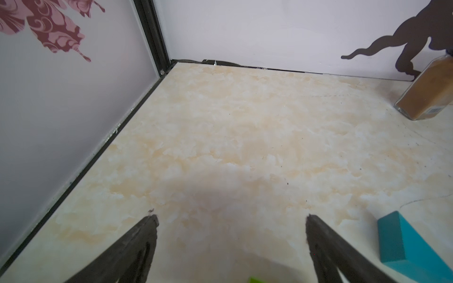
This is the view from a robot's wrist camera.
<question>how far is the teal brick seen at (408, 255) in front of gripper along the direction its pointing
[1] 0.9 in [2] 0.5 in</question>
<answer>2</answer>
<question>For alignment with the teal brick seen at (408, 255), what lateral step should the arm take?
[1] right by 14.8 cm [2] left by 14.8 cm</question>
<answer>1</answer>
